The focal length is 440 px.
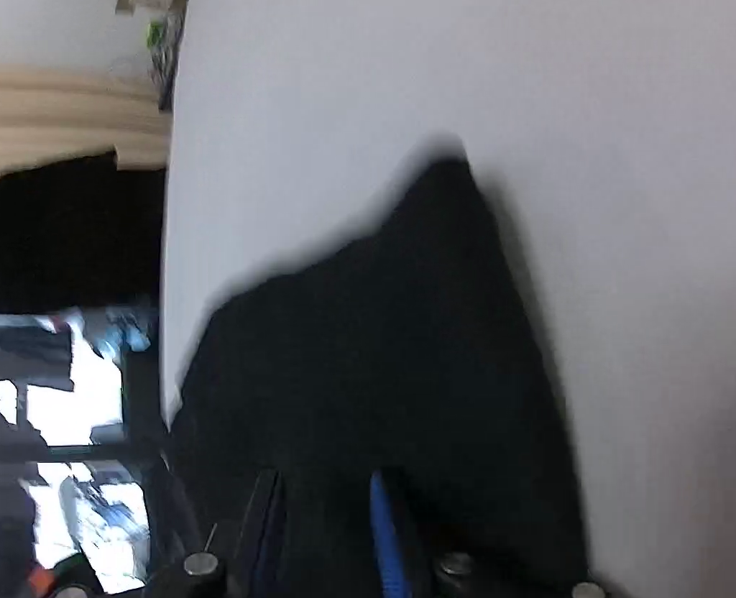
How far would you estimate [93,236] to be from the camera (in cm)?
114.5

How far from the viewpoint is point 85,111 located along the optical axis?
1.392 meters

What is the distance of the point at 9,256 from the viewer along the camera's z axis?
1004 millimetres

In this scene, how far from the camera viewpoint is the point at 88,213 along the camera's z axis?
1134mm

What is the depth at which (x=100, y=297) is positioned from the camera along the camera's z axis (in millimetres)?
1174

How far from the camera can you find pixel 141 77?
1635mm

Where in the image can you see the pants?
(382, 357)

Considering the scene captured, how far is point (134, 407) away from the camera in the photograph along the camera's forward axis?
1.313 meters
